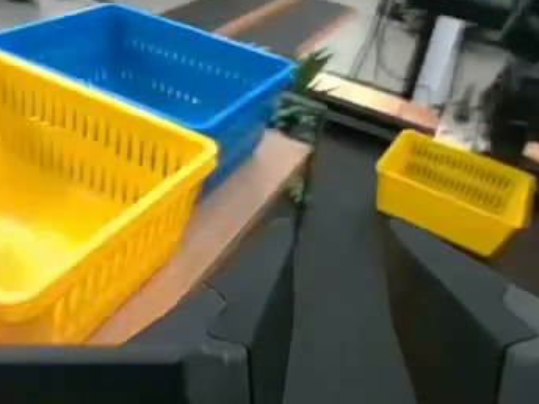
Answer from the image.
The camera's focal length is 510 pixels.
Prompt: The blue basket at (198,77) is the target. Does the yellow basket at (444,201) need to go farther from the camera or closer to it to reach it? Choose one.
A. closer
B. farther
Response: A

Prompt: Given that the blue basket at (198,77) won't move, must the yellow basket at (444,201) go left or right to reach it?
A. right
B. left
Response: B

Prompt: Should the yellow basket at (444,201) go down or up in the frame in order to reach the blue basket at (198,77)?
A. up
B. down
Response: A

